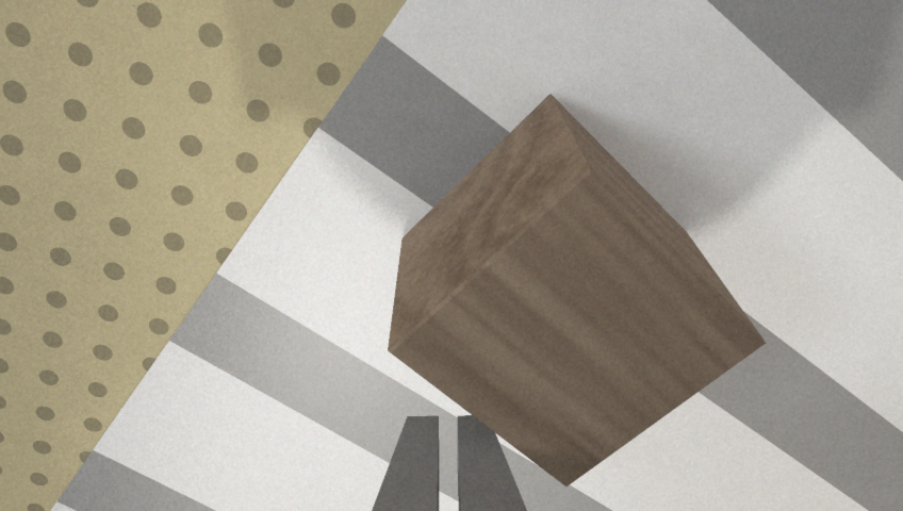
Relative to my fingers, the cube at (561, 299) is on my right.
For the fingers to line up with the spot at pixel (868, 463), the hand should shift 9.8 centimetres to the right.
Taken left-right from the claw, the spot at pixel (572, 30) is located 2.2 centimetres to the right.
